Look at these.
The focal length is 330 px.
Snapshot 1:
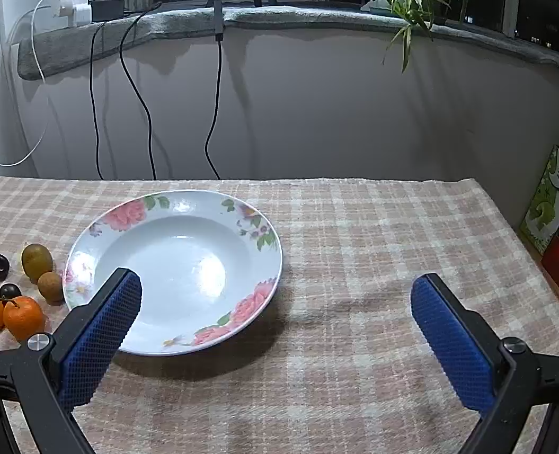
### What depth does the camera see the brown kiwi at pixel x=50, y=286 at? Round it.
approx. 23 centimeters

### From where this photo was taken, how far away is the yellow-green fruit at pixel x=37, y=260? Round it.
approx. 24 centimeters

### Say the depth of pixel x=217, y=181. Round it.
approx. 39 centimeters

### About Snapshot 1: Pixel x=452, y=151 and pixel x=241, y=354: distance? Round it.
approx. 56 centimeters

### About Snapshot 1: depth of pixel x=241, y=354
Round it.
approx. 22 centimeters

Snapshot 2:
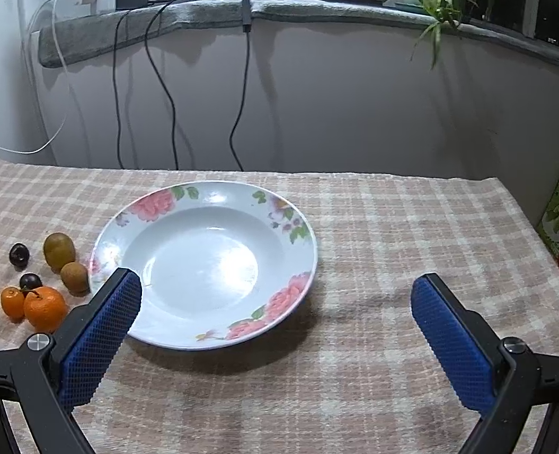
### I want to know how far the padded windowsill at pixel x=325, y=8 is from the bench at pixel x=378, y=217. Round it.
approx. 32 centimeters

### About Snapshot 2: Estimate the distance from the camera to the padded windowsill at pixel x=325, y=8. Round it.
approx. 40 centimeters

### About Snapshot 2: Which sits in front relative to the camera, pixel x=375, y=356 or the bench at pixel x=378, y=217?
pixel x=375, y=356

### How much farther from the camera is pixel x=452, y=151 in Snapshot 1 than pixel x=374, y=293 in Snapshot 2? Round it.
31 centimeters

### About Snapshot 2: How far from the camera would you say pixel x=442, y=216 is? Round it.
approx. 33 centimeters

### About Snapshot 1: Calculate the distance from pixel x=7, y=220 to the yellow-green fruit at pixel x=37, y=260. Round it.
approx. 14 centimeters

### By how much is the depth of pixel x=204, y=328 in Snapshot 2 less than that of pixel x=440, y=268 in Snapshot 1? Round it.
7 centimeters

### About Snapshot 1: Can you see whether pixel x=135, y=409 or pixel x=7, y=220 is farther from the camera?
pixel x=7, y=220

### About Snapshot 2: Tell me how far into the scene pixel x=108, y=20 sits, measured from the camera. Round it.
approx. 41 centimeters

